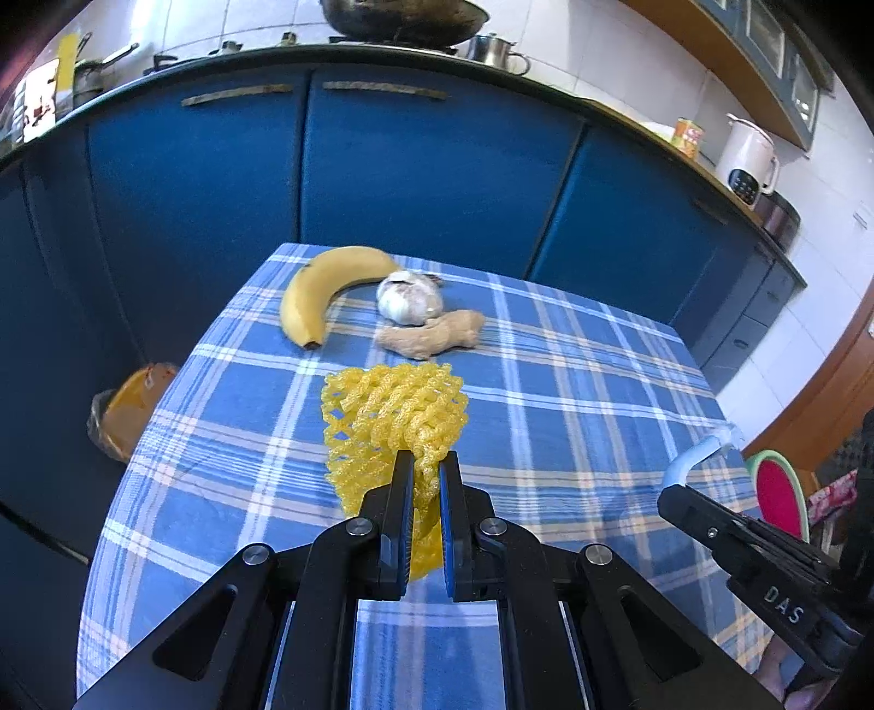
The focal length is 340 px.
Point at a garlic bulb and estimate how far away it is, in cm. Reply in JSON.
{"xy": [408, 296], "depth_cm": 26.3}
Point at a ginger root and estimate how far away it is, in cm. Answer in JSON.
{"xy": [453, 329], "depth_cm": 25.9}
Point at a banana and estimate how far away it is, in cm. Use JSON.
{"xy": [341, 267], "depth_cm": 27.9}
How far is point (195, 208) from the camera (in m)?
0.356
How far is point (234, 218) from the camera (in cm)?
38.7
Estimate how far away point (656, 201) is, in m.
0.449
